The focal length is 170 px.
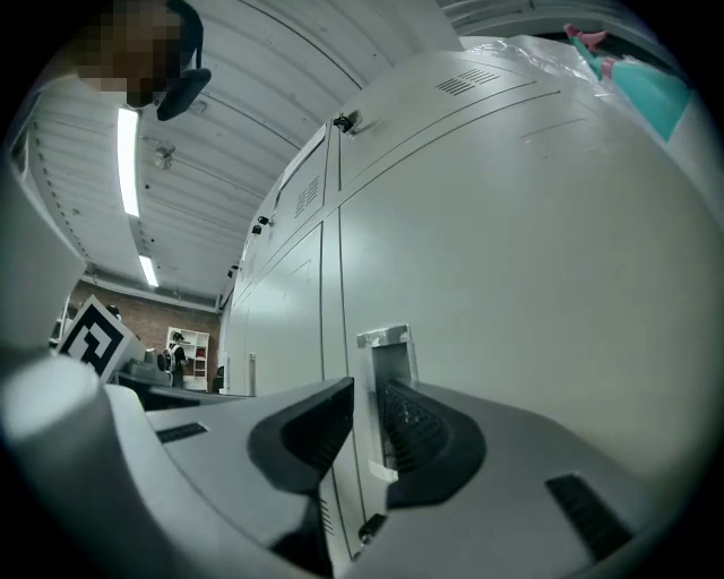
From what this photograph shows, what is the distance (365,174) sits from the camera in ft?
0.555

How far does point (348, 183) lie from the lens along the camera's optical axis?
0.619 feet

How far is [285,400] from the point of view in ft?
0.230

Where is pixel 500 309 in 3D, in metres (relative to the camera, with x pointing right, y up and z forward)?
(0.067, -0.009, 0.071)

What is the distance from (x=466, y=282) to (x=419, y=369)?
0.059 m

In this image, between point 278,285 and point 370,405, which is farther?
point 278,285

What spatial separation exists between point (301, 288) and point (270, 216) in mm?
353

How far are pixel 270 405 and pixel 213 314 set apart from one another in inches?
201.65

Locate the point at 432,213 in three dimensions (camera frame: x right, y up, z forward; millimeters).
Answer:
(47, 53, 107)

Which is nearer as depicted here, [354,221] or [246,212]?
[354,221]

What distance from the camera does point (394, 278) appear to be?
11.6 cm

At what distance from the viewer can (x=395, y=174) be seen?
139mm

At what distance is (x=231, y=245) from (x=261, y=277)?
2.738 metres

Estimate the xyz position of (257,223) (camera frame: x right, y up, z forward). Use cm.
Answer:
(-40.7, 25.7, 56.4)

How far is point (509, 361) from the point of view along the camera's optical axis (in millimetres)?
62

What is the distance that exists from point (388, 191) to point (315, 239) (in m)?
0.107

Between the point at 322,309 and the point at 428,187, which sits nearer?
the point at 428,187

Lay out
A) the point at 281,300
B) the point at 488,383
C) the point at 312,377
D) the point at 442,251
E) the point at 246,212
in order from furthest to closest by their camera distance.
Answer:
the point at 246,212, the point at 281,300, the point at 312,377, the point at 442,251, the point at 488,383

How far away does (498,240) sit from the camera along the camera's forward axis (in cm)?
7.7

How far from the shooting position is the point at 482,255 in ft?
0.267

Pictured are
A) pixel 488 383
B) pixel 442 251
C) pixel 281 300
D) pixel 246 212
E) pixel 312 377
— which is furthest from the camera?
pixel 246 212

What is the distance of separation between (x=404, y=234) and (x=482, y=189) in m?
0.061

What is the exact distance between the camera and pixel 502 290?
7.2 centimetres
